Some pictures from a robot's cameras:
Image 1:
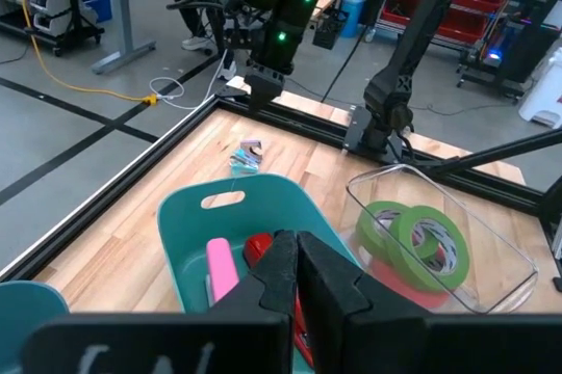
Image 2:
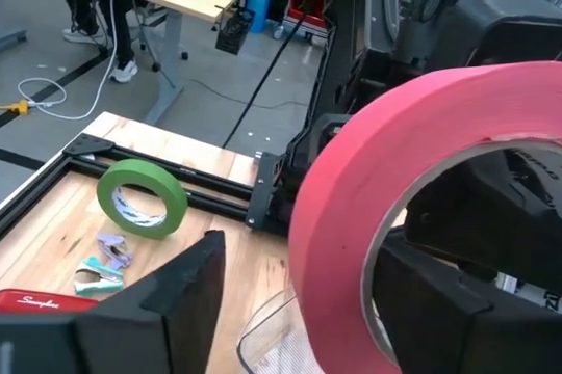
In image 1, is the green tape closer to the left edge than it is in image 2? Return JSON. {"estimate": "no"}
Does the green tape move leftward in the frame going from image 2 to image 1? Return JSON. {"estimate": "no"}
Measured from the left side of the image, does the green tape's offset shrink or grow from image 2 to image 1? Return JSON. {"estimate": "grow"}
